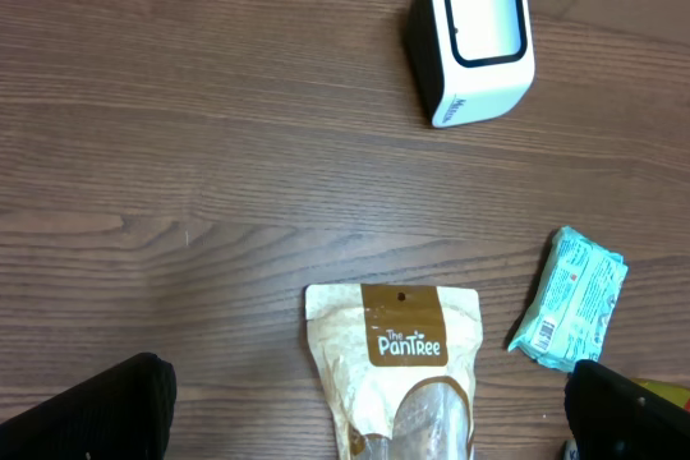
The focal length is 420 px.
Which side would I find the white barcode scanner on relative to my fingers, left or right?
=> right
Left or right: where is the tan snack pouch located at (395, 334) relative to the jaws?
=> right
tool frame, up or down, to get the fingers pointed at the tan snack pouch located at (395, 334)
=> down
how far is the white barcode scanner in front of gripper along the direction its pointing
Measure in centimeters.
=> 29.1cm
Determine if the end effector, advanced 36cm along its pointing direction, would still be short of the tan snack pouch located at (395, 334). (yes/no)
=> no
